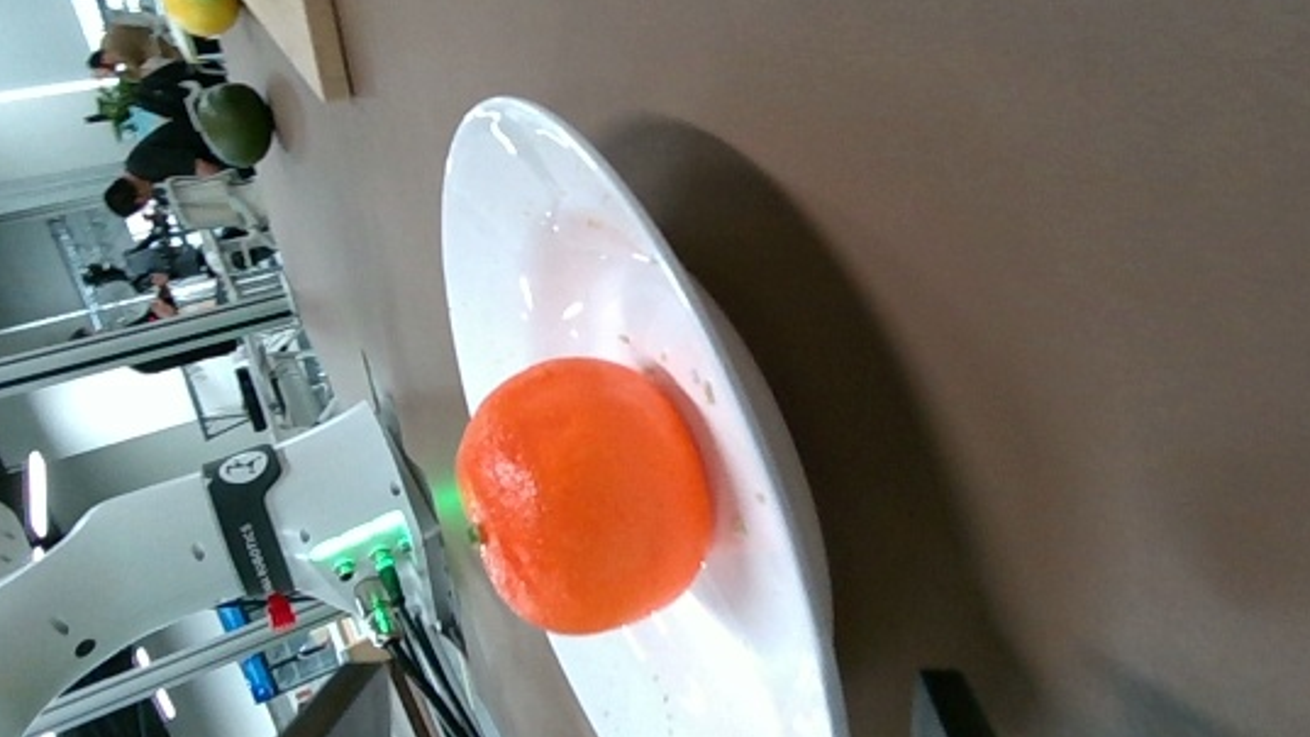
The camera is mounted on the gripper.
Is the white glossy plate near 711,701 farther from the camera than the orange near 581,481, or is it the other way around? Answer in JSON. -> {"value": "white glossy plate"}
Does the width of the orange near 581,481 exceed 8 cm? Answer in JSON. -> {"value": false}
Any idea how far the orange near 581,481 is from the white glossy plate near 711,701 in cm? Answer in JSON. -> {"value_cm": 9.0}
